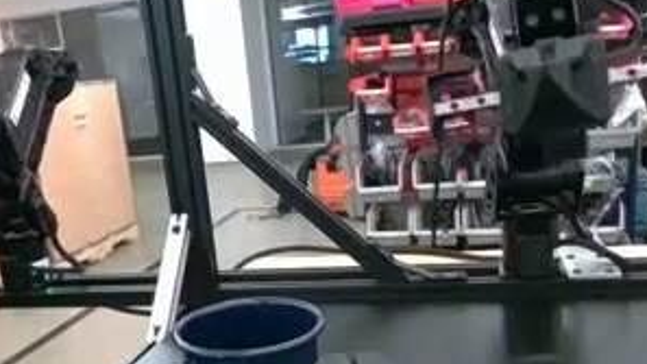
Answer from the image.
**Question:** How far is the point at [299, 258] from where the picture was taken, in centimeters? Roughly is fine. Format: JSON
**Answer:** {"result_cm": 86}

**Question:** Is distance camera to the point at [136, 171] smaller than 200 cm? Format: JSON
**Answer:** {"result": false}

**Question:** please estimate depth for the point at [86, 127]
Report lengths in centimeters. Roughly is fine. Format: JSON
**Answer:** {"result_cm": 356}

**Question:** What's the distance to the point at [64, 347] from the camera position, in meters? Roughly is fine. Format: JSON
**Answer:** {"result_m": 2.98}

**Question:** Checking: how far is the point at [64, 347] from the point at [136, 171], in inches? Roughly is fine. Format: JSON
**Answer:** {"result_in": 44}

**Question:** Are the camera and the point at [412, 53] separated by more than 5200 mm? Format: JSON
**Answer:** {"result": false}

